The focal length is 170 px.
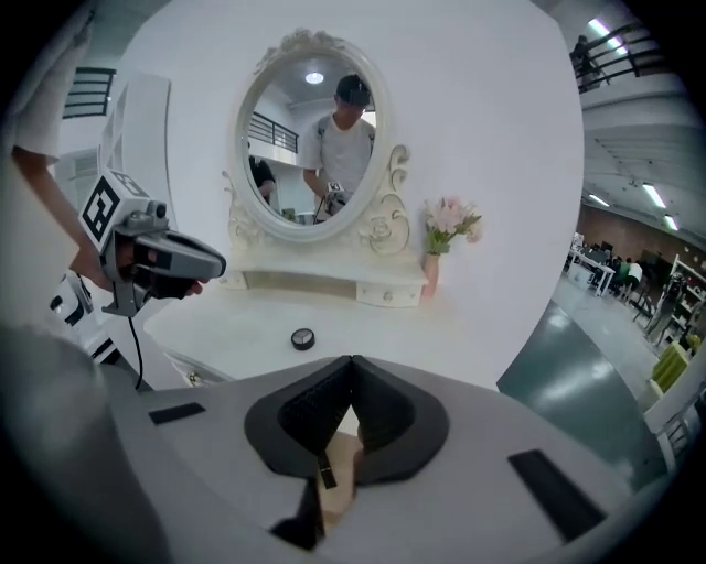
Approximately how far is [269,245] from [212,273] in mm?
437

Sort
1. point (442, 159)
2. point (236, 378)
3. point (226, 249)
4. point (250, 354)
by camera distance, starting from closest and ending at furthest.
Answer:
point (236, 378) < point (250, 354) < point (442, 159) < point (226, 249)

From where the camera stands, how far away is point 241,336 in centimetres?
34.0

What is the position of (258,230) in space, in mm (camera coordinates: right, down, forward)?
(-343, -172, 535)

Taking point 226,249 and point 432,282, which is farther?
point 226,249

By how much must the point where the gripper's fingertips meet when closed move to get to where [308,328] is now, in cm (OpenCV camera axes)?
(-9.5, 5.6, 24.4)

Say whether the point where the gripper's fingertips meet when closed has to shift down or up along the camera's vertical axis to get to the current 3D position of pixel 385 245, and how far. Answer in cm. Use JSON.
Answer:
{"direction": "up", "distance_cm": 15.3}

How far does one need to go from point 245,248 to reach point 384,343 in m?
0.594

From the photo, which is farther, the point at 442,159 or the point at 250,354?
the point at 442,159

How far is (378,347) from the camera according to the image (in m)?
0.327

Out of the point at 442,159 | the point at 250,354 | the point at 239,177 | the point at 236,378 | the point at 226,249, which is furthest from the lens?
the point at 226,249

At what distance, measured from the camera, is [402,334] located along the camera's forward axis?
359 mm

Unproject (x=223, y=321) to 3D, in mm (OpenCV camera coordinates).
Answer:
(-361, 116, 382)

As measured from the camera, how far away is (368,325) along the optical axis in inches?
15.18

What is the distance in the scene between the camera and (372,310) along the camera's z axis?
43.6cm

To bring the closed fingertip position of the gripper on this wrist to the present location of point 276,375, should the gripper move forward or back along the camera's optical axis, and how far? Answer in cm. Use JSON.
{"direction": "back", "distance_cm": 2.9}

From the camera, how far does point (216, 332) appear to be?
1.129ft

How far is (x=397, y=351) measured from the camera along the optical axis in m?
0.316

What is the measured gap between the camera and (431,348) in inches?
12.47

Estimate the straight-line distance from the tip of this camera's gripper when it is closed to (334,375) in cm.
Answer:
2.0

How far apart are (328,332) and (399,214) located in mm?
360

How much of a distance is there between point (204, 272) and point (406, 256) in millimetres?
473

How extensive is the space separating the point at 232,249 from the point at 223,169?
30.9 centimetres

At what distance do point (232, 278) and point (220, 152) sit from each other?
1.523 feet

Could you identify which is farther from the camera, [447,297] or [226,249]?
[226,249]

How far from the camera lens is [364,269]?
1.478 ft

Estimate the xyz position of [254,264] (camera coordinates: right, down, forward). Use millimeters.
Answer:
(-320, -45, 483)
